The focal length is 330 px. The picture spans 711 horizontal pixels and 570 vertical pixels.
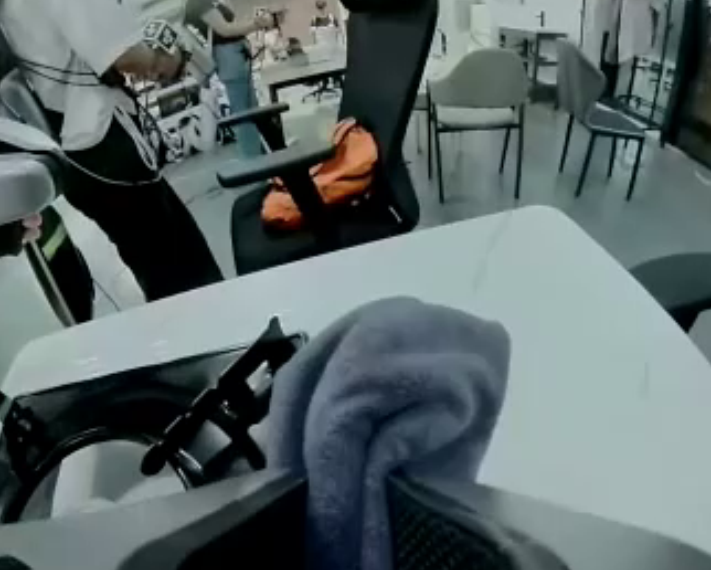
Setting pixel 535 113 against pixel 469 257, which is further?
pixel 535 113

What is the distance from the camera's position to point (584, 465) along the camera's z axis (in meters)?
0.166

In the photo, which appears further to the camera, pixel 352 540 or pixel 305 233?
pixel 305 233

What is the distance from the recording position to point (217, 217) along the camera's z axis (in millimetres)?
2191

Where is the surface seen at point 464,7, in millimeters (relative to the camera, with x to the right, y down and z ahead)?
(1348, -3460, 3424)

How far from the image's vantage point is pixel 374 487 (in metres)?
0.093

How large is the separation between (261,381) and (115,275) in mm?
2222

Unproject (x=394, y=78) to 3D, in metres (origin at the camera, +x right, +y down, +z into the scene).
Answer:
(0.093, -0.499, 0.740)

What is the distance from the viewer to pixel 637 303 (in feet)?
0.800

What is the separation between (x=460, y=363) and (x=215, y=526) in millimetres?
87

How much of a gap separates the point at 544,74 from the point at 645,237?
2590mm

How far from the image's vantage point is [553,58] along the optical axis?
286.5cm

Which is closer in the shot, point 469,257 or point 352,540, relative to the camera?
point 352,540

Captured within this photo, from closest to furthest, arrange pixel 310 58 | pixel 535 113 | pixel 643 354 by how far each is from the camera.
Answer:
pixel 643 354 → pixel 310 58 → pixel 535 113

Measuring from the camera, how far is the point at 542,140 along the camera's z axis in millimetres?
2301

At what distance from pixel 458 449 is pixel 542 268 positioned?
249mm

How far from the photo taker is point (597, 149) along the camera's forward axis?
6.986 ft

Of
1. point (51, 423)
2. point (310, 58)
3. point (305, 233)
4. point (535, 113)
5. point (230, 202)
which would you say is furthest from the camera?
point (535, 113)

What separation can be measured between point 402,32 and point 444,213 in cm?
116.9

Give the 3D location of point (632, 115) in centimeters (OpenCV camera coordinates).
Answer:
(249.4, -156.4, 236.6)

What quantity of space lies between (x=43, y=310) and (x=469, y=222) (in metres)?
2.447

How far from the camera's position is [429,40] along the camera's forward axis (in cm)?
61.2

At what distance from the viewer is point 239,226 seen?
104.6 cm
